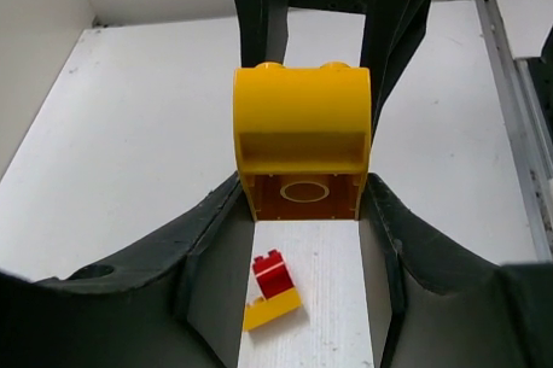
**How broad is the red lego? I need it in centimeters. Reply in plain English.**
I'd put it at 3.1 cm.

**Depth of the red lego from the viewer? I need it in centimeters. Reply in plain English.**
Its depth is about 47.2 cm.

